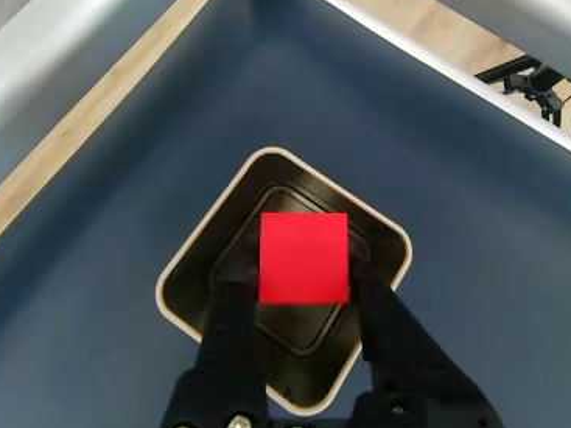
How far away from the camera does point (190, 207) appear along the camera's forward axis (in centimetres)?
20.5

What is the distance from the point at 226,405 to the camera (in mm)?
88

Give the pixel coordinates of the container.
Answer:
[192, 270]

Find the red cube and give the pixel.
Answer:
(302, 257)

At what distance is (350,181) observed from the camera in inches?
8.04

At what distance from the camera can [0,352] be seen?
20.1 centimetres
